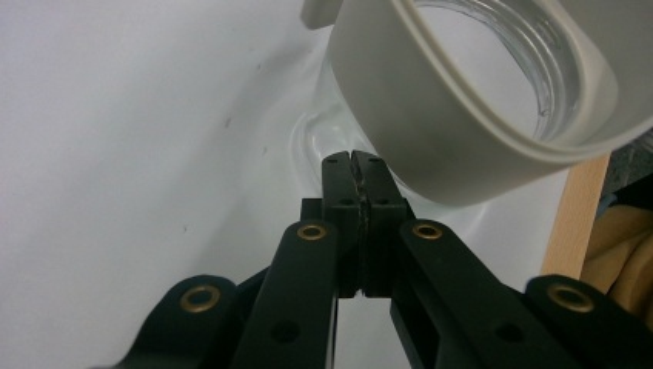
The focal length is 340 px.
[INFO] farther from camera (the point at 46,263 vs the point at 87,39): point at 87,39
[INFO] camera-to-point at 119,308 distance (metres): 0.131
[INFO] distance from camera to the point at 185,197 (metres): 0.149
[INFO] dist the point at 185,197 to the point at 251,246 (metres): 0.037
[INFO] the point at 251,246 z distance from camera (metres): 0.148
